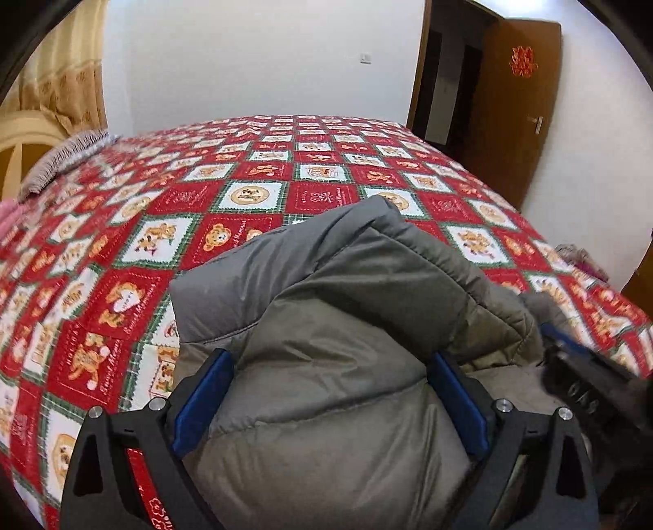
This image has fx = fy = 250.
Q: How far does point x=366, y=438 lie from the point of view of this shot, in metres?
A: 0.095 m
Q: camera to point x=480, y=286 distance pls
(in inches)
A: 4.8 in
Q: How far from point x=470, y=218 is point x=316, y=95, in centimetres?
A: 175.3 cm
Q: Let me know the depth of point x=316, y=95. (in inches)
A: 58.1 in
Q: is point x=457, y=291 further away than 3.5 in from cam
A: yes
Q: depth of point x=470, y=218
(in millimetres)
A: 324 mm
